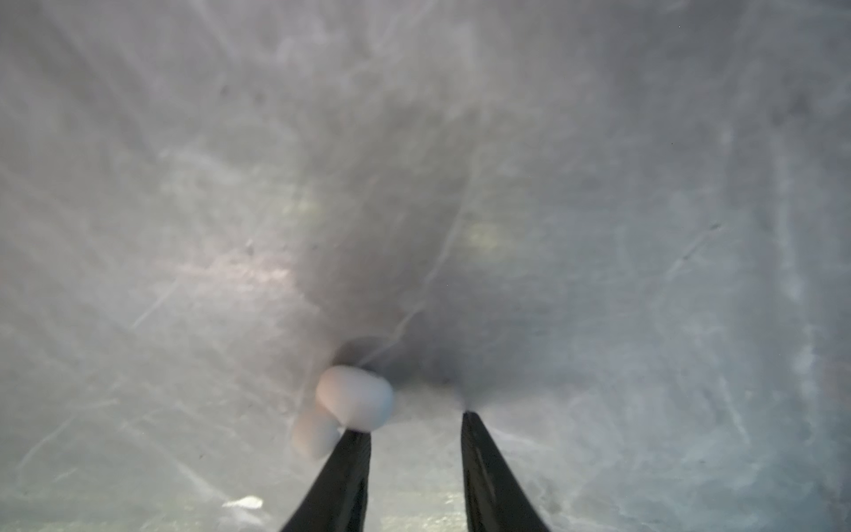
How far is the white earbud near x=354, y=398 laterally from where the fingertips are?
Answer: 1.7 centimetres to the left or so.
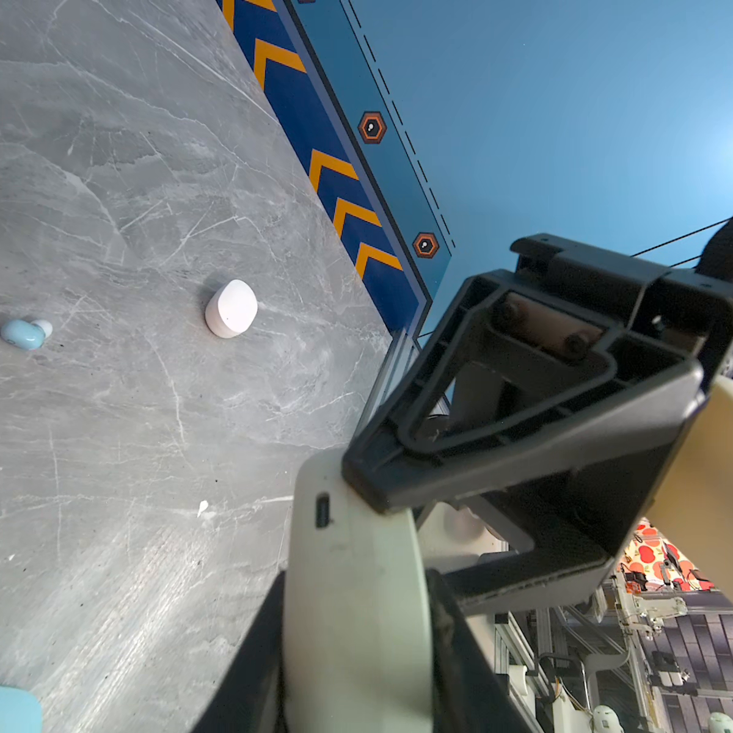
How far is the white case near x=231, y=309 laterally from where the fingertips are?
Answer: 11.7 centimetres to the left or so.
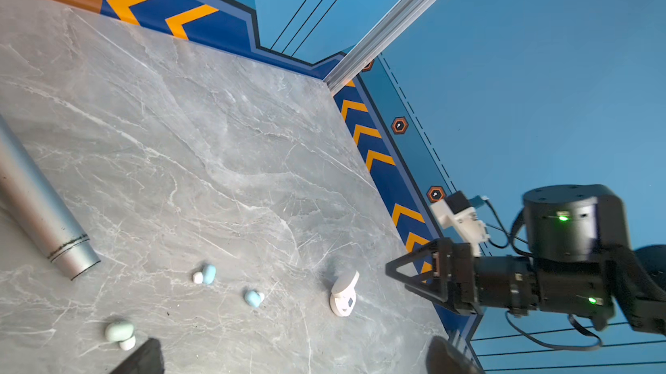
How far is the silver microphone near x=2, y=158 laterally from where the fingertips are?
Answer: 23.4 centimetres to the left or so.
